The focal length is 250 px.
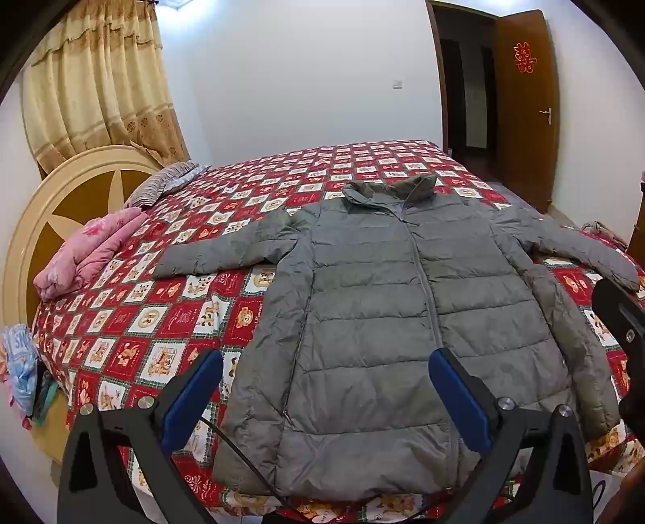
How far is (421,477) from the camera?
0.531ft

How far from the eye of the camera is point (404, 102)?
5.896 ft

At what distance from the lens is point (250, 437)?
213 mm

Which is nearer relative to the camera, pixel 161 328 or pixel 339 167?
pixel 161 328

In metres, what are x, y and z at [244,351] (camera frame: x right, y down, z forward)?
(-0.103, 0.091, 0.295)

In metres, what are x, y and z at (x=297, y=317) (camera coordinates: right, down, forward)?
(-0.039, 0.052, 0.336)

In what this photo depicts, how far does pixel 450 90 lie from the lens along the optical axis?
2466 millimetres

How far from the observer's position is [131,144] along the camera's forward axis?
1233mm

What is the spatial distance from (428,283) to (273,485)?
322 mm

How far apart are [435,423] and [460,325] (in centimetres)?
12.9

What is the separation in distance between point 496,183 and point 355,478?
2959 mm

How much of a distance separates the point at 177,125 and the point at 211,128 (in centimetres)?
48.9

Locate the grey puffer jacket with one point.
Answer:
(375, 323)

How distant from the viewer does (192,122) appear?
6.250 ft

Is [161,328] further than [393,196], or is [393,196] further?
[393,196]

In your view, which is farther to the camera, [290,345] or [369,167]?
[369,167]

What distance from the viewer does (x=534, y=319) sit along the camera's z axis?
0.805 ft

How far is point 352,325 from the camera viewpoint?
1.030ft
